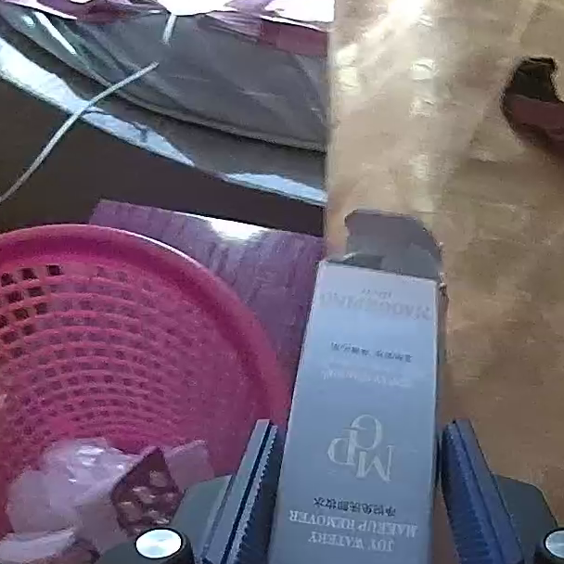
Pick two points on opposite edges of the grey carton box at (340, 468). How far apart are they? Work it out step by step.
Physical size ≈ 2.9 cm
Endpoints: (281, 461), (437, 481)
Size in pixels = sqrt((437 - 281)^2 + (481 - 461)^2) = 157 px
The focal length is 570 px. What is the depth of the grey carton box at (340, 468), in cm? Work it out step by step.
Depth = focal length * physical size / size in pixels = 570 * 2.9 / 157 = 10.5 cm
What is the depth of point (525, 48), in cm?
29.8
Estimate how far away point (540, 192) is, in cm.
22.1
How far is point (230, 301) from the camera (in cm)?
23.3
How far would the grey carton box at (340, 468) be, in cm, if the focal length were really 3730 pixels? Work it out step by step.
Depth = focal length * physical size / size in pixels = 3730 * 2.9 / 157 = 68.9 cm
